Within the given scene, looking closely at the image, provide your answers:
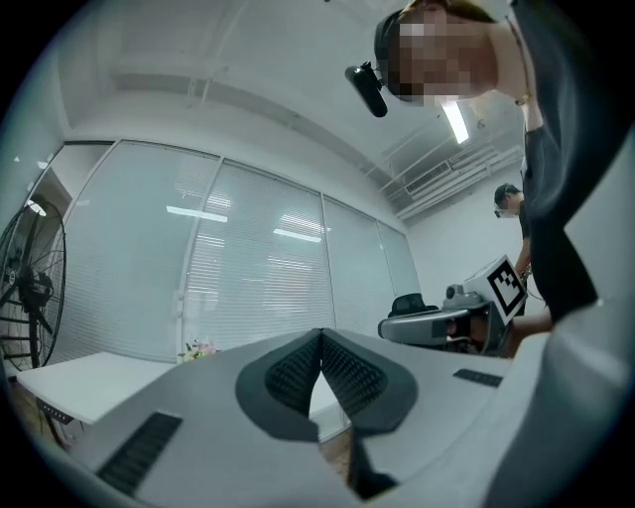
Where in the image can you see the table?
(90,383)

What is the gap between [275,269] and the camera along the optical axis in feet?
3.353

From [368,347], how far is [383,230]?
7.686 feet

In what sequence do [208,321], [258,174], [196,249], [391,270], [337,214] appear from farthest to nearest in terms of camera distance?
[391,270] → [337,214] → [258,174] → [196,249] → [208,321]

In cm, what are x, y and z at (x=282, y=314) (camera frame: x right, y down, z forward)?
(-23.9, 40.0, 93.6)

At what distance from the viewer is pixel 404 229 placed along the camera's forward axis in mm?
2734

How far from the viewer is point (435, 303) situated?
81.34 inches

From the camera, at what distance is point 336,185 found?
1.833m

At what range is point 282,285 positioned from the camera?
1.009 meters

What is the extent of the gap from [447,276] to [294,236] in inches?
100.00

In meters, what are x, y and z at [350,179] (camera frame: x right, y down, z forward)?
(0.494, -1.148, 2.133)

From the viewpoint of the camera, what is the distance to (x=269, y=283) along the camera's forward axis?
0.963 metres

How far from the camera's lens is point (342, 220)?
1643 mm

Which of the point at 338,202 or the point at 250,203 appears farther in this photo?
the point at 338,202

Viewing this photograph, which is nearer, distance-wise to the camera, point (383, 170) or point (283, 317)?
point (283, 317)

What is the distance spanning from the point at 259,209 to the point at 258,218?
0.085 metres

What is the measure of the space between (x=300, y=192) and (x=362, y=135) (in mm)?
1413

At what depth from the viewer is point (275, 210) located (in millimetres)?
1192
